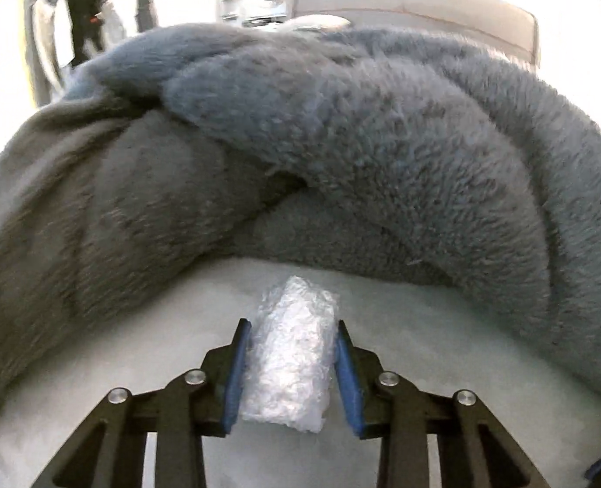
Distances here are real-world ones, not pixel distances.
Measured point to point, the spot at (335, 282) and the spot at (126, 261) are one hundred twenty-one millimetres apart.
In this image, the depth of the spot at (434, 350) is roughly one hundred twenty-three millimetres.
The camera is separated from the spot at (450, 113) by eighty-two millimetres.
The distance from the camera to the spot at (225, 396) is sixty-eight millimetres.
